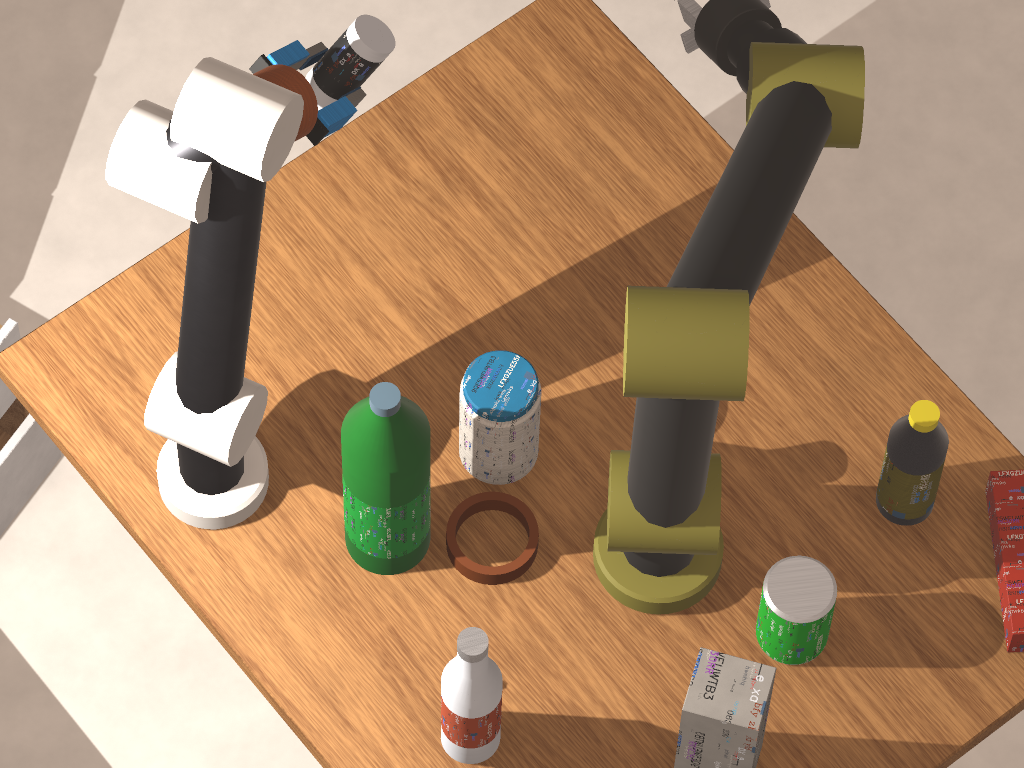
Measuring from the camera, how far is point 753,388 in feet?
14.130

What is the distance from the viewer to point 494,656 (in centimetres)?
415.7

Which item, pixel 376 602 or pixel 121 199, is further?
pixel 121 199

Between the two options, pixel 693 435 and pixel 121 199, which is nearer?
pixel 693 435

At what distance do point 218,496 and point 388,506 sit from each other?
227mm

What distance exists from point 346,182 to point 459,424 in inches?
14.07

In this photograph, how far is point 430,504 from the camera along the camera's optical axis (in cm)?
414.3

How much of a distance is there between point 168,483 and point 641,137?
0.663m

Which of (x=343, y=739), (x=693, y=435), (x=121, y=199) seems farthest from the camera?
(x=121, y=199)

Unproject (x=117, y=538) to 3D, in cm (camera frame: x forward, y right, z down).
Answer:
(502.4, -48.4, 18.9)

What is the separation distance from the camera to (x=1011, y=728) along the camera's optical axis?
4928mm

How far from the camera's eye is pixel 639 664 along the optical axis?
4156mm

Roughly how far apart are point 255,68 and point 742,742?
807mm

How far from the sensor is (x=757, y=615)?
4184 millimetres

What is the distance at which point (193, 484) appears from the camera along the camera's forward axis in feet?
13.739

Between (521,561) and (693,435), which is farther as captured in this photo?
(521,561)

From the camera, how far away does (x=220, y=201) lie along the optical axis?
3826 mm

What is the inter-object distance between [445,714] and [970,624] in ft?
1.843

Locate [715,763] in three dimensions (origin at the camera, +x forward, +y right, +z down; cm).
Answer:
(401.1, 19.9, 37.1)

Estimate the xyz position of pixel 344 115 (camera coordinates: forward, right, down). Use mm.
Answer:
(4001, -164, -262)

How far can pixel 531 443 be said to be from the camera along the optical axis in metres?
4.194

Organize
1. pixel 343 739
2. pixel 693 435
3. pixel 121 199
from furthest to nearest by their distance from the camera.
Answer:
pixel 121 199 > pixel 343 739 > pixel 693 435

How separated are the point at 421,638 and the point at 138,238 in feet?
3.973
